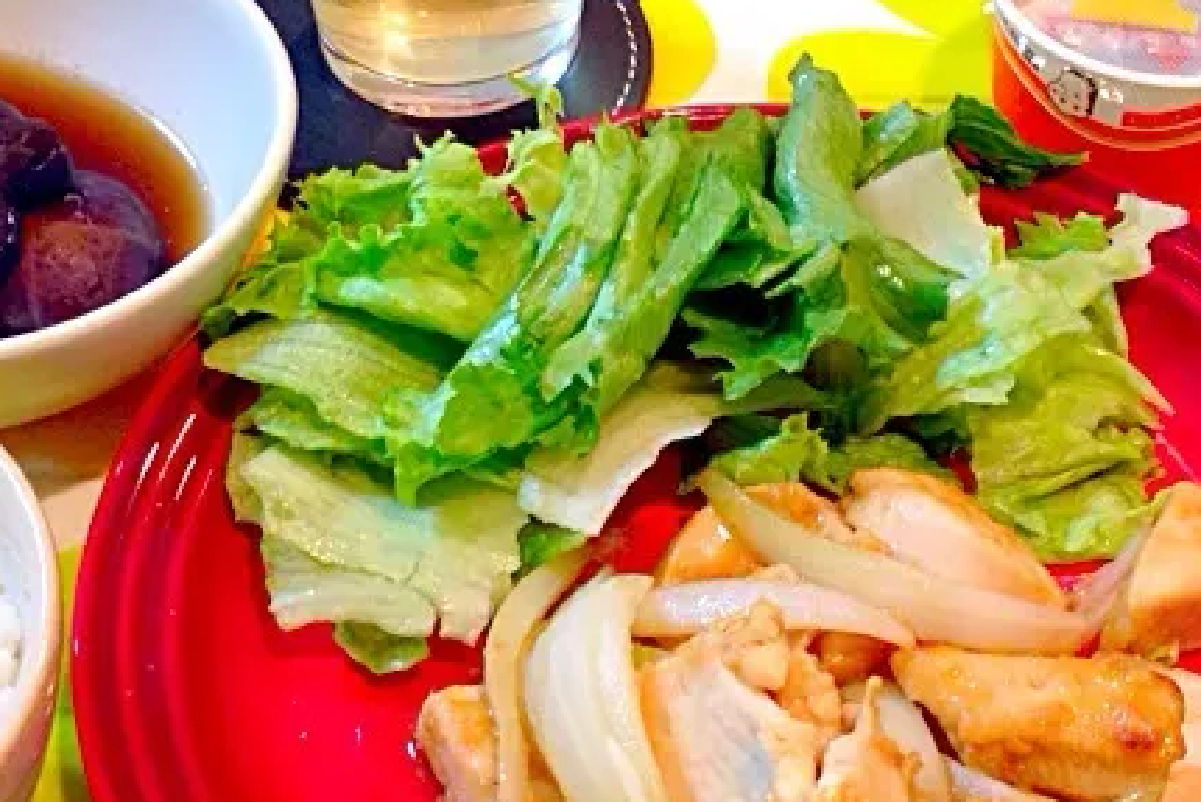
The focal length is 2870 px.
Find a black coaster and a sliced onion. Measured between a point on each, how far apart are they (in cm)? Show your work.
Black coaster: at (406, 135), depth: about 56.9 cm
Sliced onion: at (897, 582), depth: about 47.3 cm
Gap across the image: about 12.4 cm
Depth gap = 56.9 - 47.3 = 9.6 cm
Total distance = sqrt(gap across the image^2 + depth gap^2) = sqrt(12.4^2 + 9.6^2) = 15.7 cm
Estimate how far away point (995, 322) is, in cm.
49.9
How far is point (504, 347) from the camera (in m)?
0.480
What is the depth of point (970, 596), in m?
0.473
